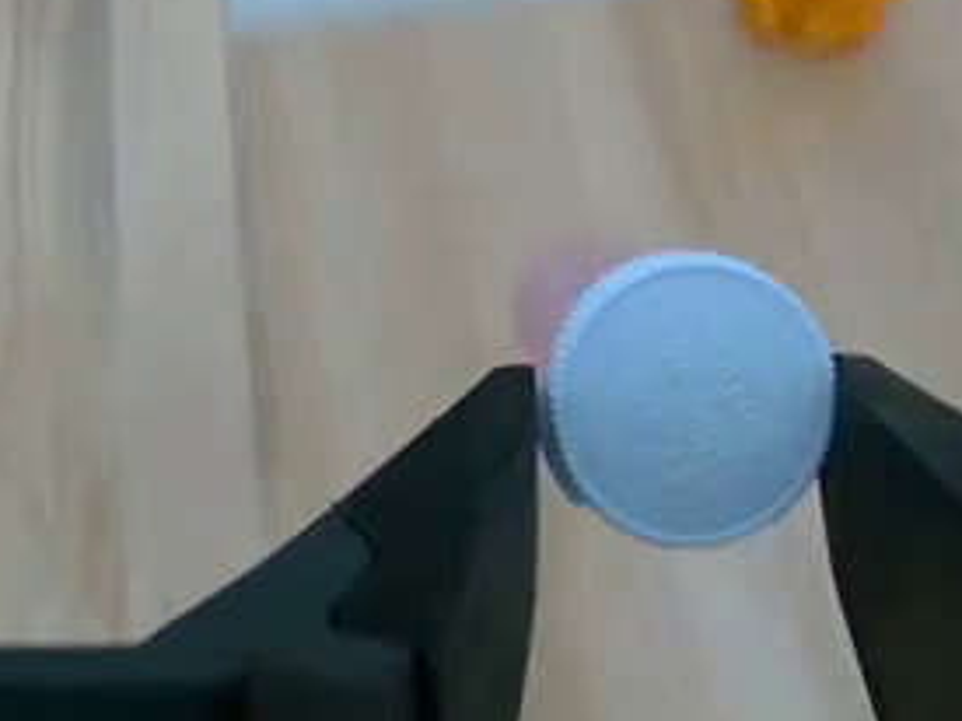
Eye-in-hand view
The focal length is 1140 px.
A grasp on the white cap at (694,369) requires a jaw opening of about 2.4 centimetres.
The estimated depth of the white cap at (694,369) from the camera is 9.6 centimetres.
